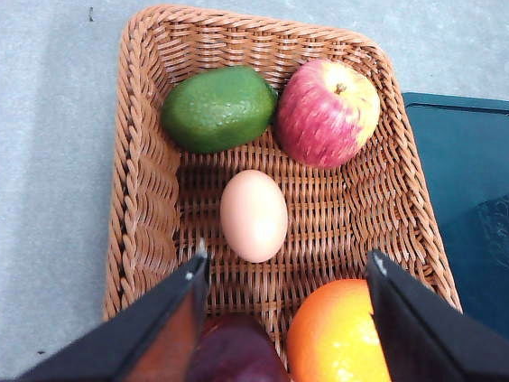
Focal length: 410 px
left or right: which way does the egg go to reach the basket at pixel column 364, row 205?
Answer: right
Horizontal direction for moving the orange at pixel column 333, row 345 to the egg? (left/right)
Answer: left
To put the green avocado where the orange at pixel column 333, row 345 is, should it go right or left in the photo?
Answer: right
Is the egg small enough across to fit between gripper fingers set to 2.5 centimeters? Yes or no?
Answer: no
Would you say the red apple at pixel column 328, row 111 is wider than 10 centimeters? Yes or no?
Answer: no
With the gripper camera view in mind, would the green avocado be narrower than 3.2 centimeters? Yes or no?
Answer: no
